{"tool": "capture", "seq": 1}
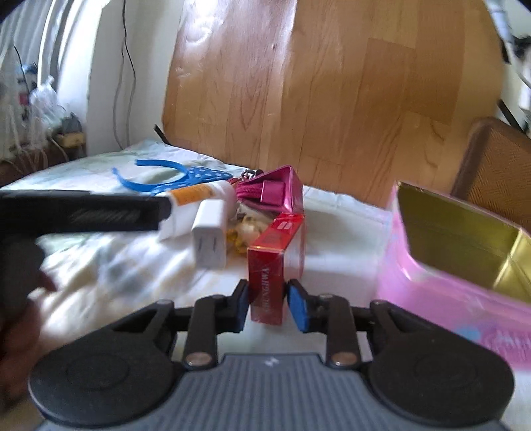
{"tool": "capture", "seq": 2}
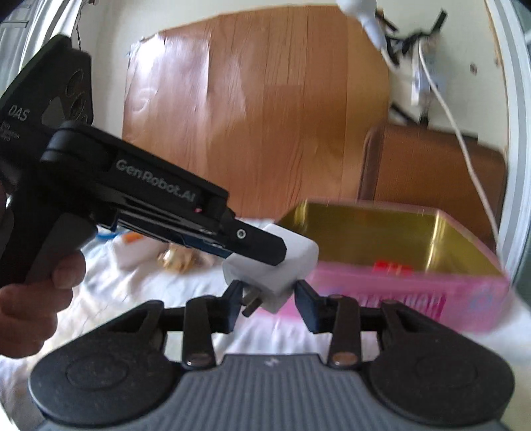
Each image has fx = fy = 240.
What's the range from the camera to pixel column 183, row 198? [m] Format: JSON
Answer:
{"value_m": 0.097}
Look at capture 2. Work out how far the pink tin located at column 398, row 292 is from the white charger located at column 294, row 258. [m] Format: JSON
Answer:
{"value_m": 0.134}
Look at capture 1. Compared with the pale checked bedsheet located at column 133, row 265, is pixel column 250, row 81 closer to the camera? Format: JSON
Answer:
{"value": false}
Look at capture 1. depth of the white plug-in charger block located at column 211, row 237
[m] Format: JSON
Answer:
{"value_m": 0.201}
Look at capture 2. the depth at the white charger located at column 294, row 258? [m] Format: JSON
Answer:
{"value_m": 0.140}
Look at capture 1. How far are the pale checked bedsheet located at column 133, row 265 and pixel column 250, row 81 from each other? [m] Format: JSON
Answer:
{"value_m": 0.429}
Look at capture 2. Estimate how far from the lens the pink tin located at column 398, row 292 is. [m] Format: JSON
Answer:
{"value_m": 0.207}
